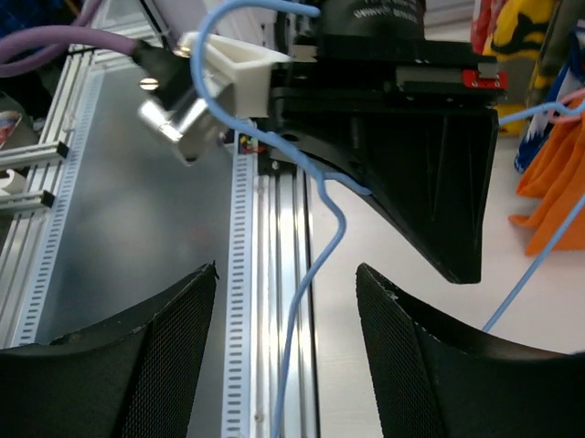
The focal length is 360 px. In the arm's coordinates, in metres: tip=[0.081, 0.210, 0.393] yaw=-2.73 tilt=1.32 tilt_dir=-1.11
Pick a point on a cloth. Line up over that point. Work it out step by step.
Cloth: pixel (569, 79)
Spot straight below the gripper: (337, 354)
Gap right in the picture ≈ 0.257 m
Gap up in the picture ≈ 0.235 m
Picture right, in the arm's axes = (cos(yaw), sin(yaw)) = (cos(-2.73), sin(-2.73)) = (-0.916, -0.400)
Picture up, in the arm's axes = (-sin(yaw), cos(yaw)) = (0.400, -0.916)
Move = gap right · picture right + gap up · picture up = 0.257 · (-0.916, -0.400) + 0.235 · (0.400, -0.916) = (-0.141, -0.318) m
Goal = tip + move = (0.081, 0.210) + (-0.141, -0.318) = (-0.060, -0.108) m
Distance to move = √((-0.141)² + (-0.318)²) = 0.348 m
Lined up already (within 0.02 m)? 0.348 ≥ 0.02, so no
